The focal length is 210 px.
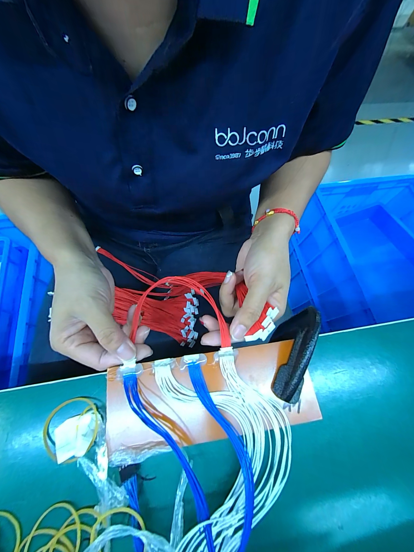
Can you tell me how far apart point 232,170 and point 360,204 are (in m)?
0.832

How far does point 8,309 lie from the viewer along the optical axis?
22.22 inches

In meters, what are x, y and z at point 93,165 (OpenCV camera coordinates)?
(-0.117, -0.114, 0.216)

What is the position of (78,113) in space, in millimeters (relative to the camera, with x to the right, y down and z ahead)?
(-112, -141, 181)

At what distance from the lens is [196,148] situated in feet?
0.680

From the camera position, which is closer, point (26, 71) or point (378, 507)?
point (26, 71)

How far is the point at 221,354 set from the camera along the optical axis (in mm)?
205

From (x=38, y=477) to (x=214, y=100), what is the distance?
1.170 feet

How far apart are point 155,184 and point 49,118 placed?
0.102m

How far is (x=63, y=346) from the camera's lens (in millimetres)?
195

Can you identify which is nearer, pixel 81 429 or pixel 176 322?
pixel 81 429

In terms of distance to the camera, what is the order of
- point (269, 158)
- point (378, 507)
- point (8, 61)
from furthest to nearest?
point (378, 507), point (269, 158), point (8, 61)

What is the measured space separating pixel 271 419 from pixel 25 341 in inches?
23.15

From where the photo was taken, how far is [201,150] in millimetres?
209

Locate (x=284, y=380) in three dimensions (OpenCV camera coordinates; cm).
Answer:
(7.4, 10.0, 19.8)

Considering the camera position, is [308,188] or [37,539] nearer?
[37,539]

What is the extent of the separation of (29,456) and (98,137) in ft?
0.959

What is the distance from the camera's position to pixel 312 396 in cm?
19.9

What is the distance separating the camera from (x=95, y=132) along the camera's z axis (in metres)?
0.191

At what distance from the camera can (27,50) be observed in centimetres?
15.2

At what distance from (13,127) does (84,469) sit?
313 millimetres

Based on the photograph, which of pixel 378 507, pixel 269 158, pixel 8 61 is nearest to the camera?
pixel 8 61

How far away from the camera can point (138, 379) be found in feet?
0.642
